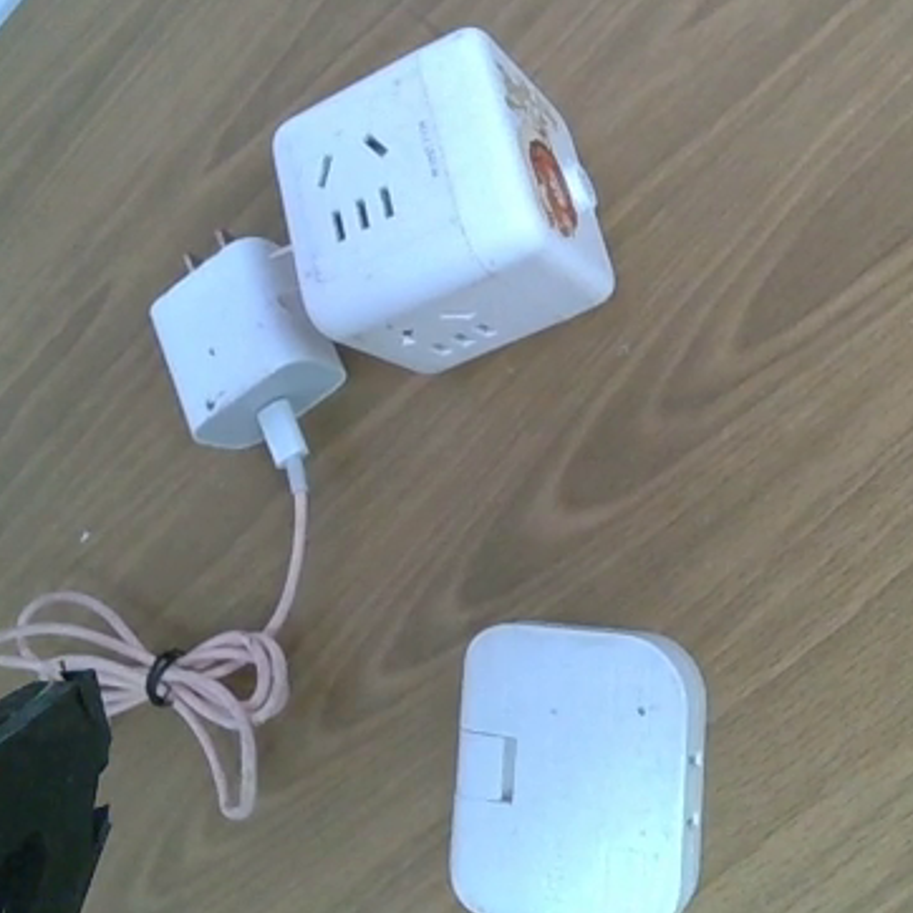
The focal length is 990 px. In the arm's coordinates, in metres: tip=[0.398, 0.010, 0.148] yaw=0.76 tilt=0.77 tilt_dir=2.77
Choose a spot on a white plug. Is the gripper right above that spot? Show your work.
White plug: at (437, 185)
Spot straight below the gripper: (801, 670)
Error right in the picture ≈ -0.059 m
Error up in the picture ≈ 0.100 m
Picture right, in the arm's axes = (cos(yaw), sin(yaw)) = (cos(0.76), sin(0.76)) = (0.725, 0.689)
Picture up, in the arm's axes = (-sin(yaw), cos(yaw)) = (-0.689, 0.725)
Move = error right · picture right + error up · picture up = -0.059 · (0.725, 0.689) + 0.100 · (-0.689, 0.725) = (-0.112, 0.032) m
Goal = tip + move = (0.398, 0.010) + (-0.112, 0.032) = (0.286, 0.042) m
Length of the move = √((-0.112)² + 0.032²) = 0.116 m
Lined up (within 0.02 m)? 0.116 ≥ 0.02, so no
